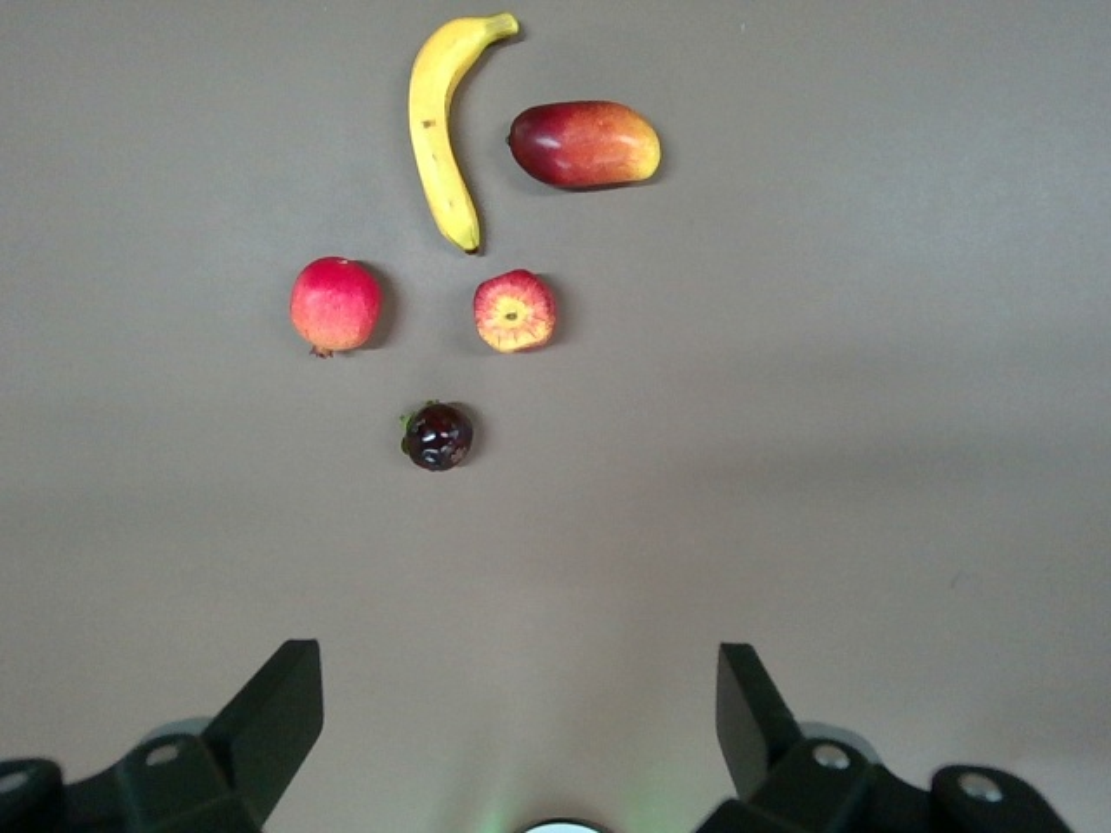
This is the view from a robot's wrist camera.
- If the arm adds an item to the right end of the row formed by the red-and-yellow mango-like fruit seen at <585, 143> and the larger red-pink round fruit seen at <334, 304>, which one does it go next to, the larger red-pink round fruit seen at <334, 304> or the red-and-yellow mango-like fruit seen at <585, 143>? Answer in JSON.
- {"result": "the red-and-yellow mango-like fruit"}
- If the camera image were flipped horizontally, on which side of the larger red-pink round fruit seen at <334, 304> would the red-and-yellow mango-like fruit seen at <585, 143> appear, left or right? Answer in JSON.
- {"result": "left"}
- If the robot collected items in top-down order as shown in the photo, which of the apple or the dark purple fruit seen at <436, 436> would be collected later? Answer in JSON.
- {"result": "the dark purple fruit"}
